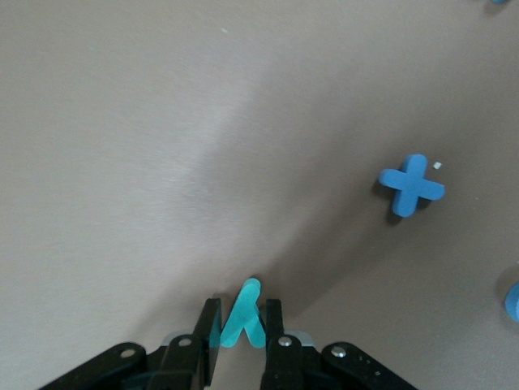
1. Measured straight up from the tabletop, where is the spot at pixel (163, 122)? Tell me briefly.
Its height is 0 mm.
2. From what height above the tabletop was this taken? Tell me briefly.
The camera is at 156 mm.
